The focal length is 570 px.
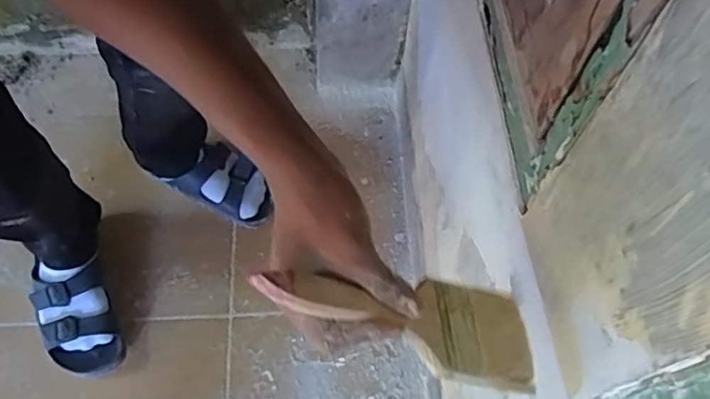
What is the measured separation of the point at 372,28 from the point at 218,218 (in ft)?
1.344

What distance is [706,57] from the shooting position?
0.241 meters

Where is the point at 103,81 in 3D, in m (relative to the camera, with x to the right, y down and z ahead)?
(-0.478, -0.224, 1.067)

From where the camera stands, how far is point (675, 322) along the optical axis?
0.269 meters

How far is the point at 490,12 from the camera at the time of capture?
0.537 m

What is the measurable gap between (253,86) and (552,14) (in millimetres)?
224

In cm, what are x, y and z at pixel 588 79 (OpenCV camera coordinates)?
(14.3, -7.4, 35.0)

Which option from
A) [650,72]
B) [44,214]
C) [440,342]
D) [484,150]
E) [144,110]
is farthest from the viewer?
[144,110]

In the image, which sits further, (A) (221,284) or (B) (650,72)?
(A) (221,284)

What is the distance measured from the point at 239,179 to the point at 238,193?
0.080ft

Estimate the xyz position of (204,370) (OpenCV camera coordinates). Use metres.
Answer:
(-0.222, 0.251, 0.831)

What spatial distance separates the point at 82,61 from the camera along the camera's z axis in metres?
1.085

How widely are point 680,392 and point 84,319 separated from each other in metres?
0.771

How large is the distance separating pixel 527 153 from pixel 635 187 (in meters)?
0.160

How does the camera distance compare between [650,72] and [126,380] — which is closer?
[650,72]

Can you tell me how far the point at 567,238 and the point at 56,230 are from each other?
596 millimetres

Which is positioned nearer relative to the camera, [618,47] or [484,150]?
[618,47]

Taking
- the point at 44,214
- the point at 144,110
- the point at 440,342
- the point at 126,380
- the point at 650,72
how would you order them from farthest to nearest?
1. the point at 126,380
2. the point at 144,110
3. the point at 44,214
4. the point at 440,342
5. the point at 650,72

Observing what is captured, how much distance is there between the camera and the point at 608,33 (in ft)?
1.070

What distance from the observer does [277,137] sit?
13.32 inches

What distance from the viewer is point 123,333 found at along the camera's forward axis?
837mm

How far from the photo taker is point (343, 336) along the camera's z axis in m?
0.331

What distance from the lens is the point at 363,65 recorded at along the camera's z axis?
1050 millimetres
